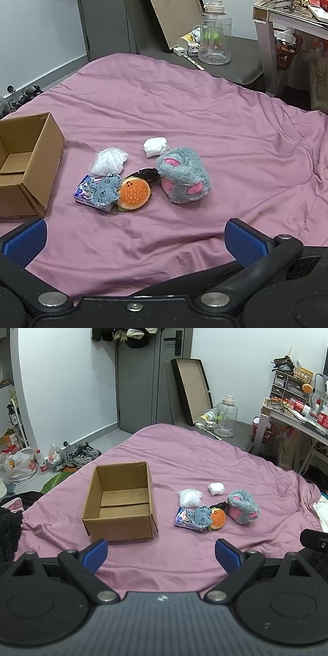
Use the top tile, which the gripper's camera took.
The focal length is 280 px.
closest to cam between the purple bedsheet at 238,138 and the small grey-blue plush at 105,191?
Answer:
the small grey-blue plush
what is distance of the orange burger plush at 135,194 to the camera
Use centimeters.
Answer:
roughly 42 cm
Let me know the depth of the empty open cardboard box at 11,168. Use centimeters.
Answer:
roughly 55 cm
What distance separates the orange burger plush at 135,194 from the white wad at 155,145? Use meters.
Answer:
roughly 0.12 m
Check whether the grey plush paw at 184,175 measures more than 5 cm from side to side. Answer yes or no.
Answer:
yes
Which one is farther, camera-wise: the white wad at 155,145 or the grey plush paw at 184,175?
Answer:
the white wad
